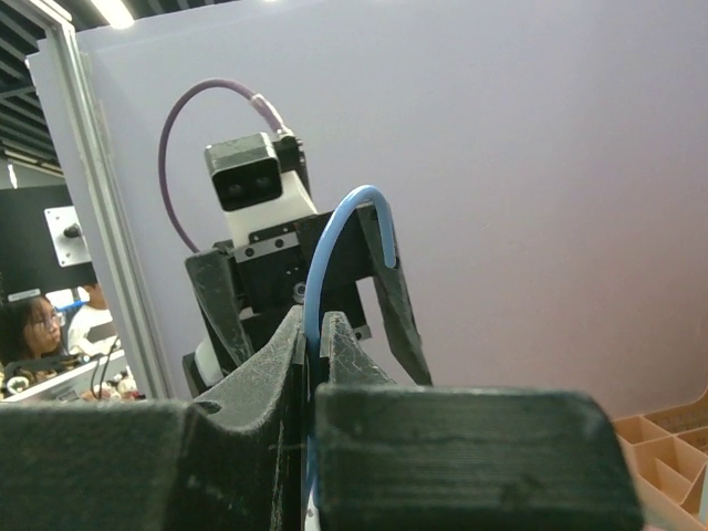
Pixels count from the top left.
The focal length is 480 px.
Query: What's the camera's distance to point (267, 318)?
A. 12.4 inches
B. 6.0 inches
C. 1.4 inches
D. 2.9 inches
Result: A.
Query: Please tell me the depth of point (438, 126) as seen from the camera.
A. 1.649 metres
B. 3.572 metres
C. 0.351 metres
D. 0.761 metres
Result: D.
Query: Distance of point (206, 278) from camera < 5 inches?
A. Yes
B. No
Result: B.
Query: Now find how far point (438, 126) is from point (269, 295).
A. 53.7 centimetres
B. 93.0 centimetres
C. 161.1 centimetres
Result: A.
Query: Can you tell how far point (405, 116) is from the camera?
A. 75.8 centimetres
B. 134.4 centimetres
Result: A.
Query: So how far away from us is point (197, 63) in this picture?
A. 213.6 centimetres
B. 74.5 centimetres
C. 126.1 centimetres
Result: B.
